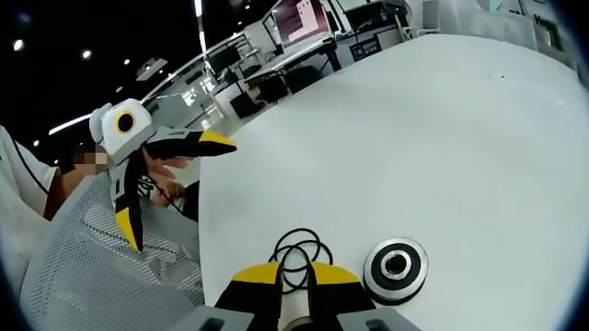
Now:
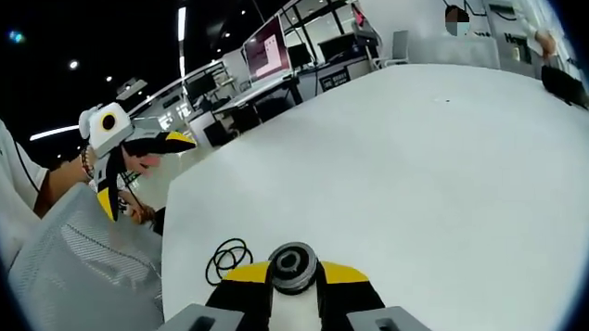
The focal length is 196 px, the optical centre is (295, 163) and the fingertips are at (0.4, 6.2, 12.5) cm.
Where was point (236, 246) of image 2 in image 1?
[305, 240]
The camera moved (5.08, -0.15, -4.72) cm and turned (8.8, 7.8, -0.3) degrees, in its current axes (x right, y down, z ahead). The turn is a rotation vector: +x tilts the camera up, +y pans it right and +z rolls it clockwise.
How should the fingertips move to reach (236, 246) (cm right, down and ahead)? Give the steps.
Match in image 1: (305, 240)
Lens distortion: too large to triangulate
Estimated depth ≈ 19.8 cm
Right of the camera ≈ -6.6 cm
Down from the camera ≈ 9.2 cm
Offset = (right, down, depth) - fingertips = (-6.6, 9.2, 19.8) - (0.4, 6.2, 12.5) = (-7.0, 3.0, 7.3) cm
Would the fingertips close on that exact spot? no
